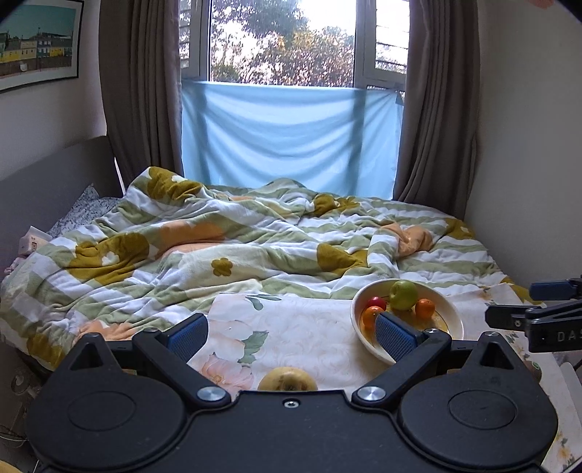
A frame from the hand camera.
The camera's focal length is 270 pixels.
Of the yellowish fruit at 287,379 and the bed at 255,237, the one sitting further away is the bed.
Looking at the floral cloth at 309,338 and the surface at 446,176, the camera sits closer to the floral cloth at 309,338.
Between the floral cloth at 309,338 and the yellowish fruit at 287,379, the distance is 13 centimetres.
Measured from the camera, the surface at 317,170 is 153 centimetres away.
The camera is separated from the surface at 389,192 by 160 centimetres.
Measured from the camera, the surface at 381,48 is 114 centimetres away.
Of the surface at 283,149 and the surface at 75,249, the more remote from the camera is the surface at 283,149.
